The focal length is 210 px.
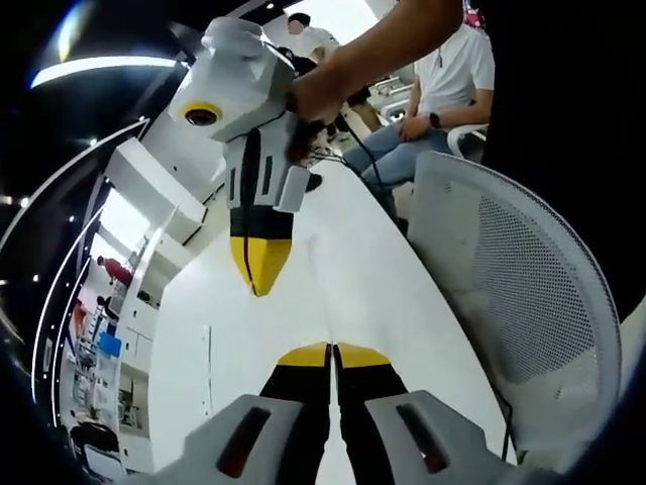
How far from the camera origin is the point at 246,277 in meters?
0.158

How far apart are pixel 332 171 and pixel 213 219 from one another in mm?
3627

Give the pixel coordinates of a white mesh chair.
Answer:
(526, 293)

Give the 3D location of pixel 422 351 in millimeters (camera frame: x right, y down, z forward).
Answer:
(135, 156, 260)

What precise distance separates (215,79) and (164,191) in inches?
181.26

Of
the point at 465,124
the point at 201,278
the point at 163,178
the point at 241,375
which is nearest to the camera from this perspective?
the point at 241,375

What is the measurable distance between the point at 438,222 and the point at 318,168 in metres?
0.549

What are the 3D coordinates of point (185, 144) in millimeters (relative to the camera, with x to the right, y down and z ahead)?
(-3222, -2189, 3606)

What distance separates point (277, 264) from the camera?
154 mm

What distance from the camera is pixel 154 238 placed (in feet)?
9.096

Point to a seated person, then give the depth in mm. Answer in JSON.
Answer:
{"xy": [444, 81], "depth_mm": 599}

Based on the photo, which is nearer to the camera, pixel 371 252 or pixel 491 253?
pixel 491 253

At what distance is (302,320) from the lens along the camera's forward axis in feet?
1.316

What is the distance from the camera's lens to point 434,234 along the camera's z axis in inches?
12.53

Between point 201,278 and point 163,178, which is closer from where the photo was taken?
point 201,278

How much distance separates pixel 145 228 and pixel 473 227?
532.3 centimetres

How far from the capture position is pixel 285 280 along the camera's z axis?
0.493 meters

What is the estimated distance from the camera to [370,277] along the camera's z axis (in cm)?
38.2

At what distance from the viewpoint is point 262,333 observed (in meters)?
0.430
